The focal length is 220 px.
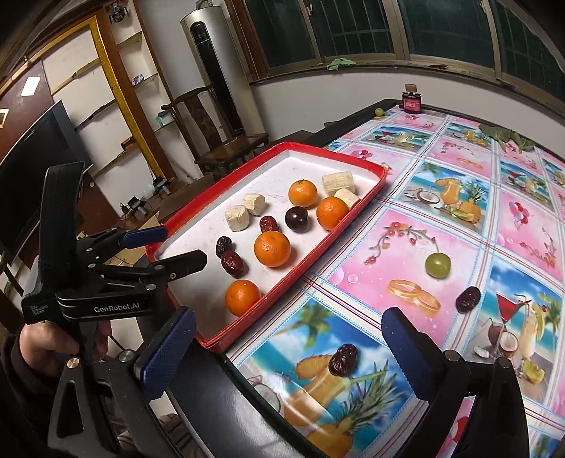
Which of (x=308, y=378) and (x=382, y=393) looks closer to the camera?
(x=382, y=393)

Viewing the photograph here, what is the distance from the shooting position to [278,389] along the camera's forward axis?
0.463ft

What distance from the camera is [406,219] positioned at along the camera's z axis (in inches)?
9.20

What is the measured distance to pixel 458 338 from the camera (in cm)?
12.3

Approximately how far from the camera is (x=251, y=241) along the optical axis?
0.265 meters

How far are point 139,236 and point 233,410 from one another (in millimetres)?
195

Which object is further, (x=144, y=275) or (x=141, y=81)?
(x=141, y=81)

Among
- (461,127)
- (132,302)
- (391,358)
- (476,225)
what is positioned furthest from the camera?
(461,127)

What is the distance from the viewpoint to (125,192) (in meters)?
1.607

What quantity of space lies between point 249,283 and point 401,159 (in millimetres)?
321

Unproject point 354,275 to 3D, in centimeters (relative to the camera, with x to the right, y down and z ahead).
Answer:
(6.9, 4.4, 20.1)

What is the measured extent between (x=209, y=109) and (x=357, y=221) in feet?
5.907

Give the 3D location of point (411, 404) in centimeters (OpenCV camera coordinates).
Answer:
(9.3, 12.5, 10.2)

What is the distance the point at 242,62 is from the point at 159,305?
2.188 m

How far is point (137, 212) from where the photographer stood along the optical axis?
1.481 m

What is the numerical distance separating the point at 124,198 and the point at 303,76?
1815 mm

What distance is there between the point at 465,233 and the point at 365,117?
1.491 feet

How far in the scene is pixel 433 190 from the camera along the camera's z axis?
10.17 inches

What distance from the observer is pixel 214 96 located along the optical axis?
1531 millimetres

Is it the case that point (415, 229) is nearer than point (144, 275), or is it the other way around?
point (144, 275)

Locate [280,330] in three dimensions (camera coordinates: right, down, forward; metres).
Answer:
(-0.002, 0.089, 0.181)

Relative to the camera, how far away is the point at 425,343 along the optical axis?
6.8 centimetres

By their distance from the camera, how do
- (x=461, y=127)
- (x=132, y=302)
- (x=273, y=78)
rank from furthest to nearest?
(x=273, y=78), (x=461, y=127), (x=132, y=302)
